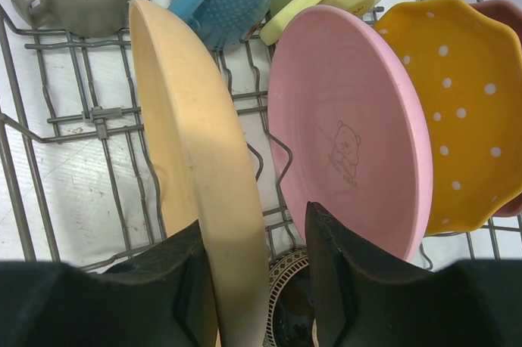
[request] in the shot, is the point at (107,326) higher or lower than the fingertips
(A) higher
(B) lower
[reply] (B)
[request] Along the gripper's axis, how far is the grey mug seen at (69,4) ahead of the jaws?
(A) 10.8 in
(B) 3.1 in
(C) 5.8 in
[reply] (C)
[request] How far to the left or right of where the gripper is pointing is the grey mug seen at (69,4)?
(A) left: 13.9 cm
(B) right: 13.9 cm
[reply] (A)
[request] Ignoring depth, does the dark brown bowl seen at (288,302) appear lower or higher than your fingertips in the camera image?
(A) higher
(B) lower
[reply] (B)
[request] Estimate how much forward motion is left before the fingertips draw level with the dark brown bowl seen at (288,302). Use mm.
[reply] 8 mm
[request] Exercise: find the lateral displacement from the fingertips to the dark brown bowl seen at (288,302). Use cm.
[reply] right: 1.5 cm
